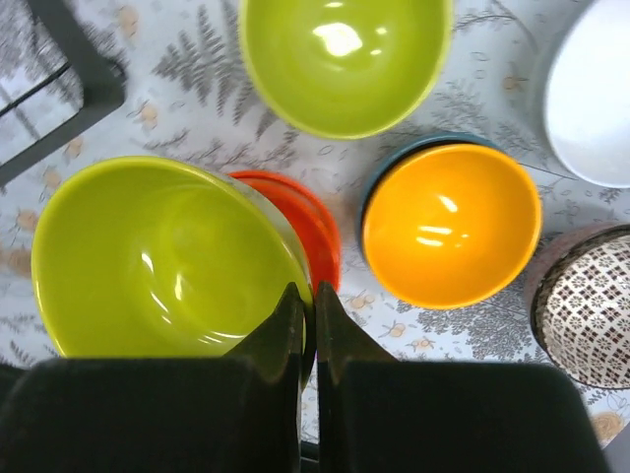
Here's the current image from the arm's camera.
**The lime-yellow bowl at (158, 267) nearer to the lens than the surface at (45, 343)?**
Yes.

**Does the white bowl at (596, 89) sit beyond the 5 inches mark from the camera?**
Yes.

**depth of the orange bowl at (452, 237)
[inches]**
10.9 inches.

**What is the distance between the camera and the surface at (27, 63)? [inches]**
10.2 inches.

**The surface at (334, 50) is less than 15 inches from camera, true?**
Yes.

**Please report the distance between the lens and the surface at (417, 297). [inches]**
10.4 inches.

